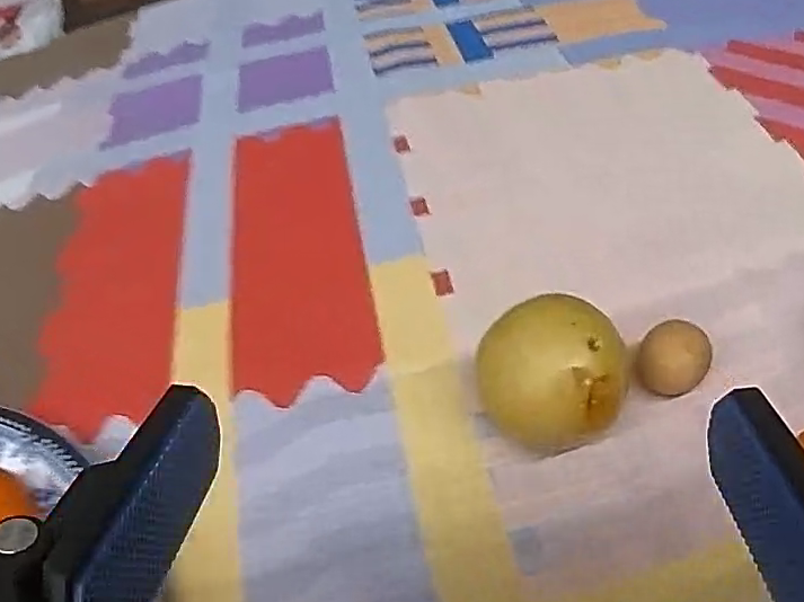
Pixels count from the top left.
is the small brown fruit near (676, 359) too wide for a gripper opening of 60 millimetres? Answer yes or no.
no
one word, left or right: which side of the small brown fruit near (676, 359) is the yellow pear on in the picture?
left
